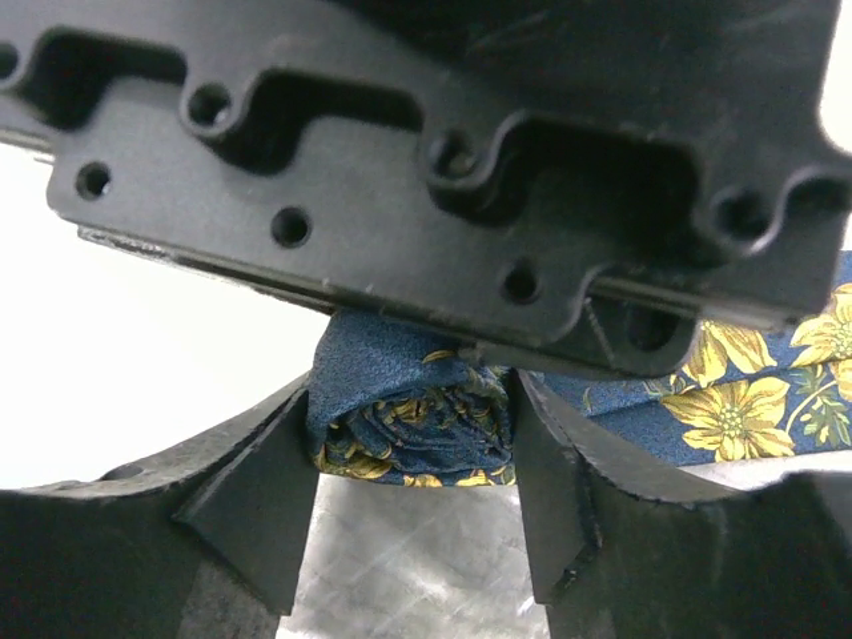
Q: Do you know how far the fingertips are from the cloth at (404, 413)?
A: 0.030m
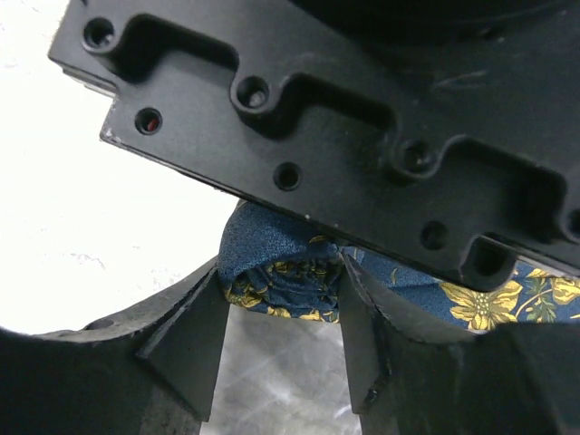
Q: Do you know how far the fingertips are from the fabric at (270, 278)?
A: 0.018m
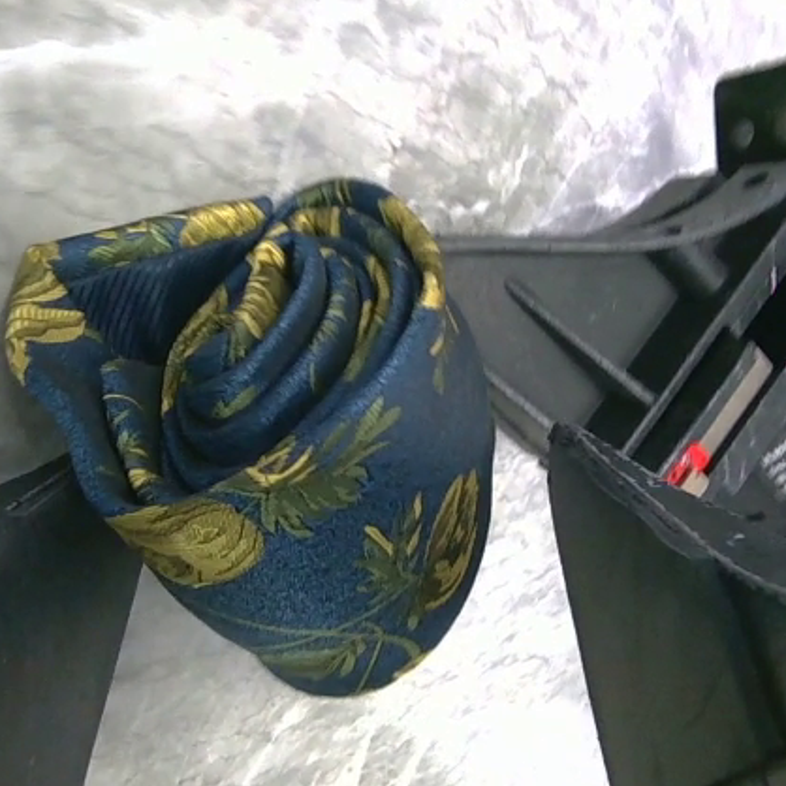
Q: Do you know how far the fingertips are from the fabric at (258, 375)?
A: 0.042m
